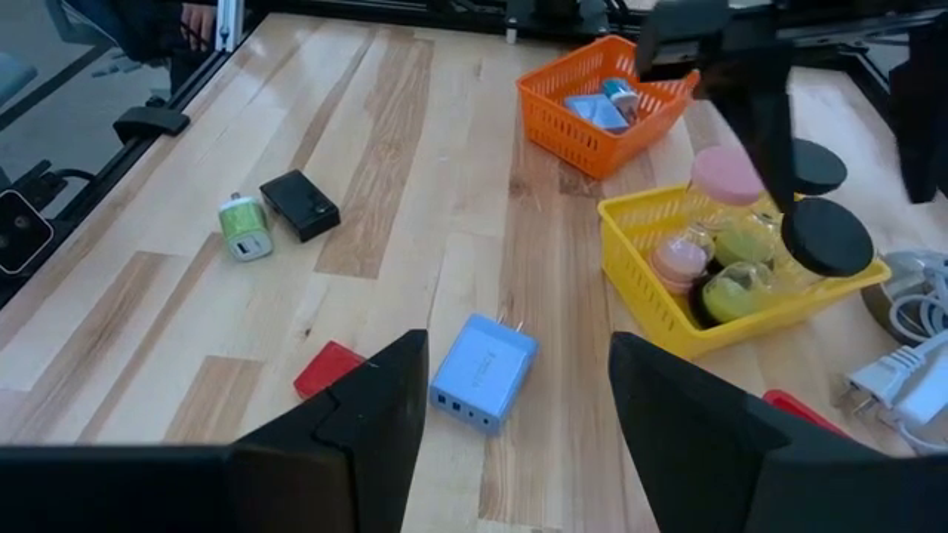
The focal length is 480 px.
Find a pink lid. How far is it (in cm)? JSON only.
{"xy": [726, 178], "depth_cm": 27.5}
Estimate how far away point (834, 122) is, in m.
0.518
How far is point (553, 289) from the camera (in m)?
0.345
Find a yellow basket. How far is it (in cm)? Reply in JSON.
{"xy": [643, 216], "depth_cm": 34.6}
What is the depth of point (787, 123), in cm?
21.7
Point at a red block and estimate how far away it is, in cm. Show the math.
Location: (336, 360)
Edge pixels: (295, 387), (349, 350)
Span in the image = √((349 − 295)² + (387 − 350)²) = 65 px
Physical span ≈ 3.6 cm
Depth = focal length × physical span / span in the image = 480 × 3.6 / 65 = 26.6 cm
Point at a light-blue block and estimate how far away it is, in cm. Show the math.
Location: (482, 372)
Edge pixels: (459, 419), (505, 328)
Span in the image = √((505 − 459)² + (419 − 328)²) = 102 px
Physical span ≈ 5.9 cm
Depth = focal length × physical span / span in the image = 480 × 5.9 / 102 = 27.8 cm
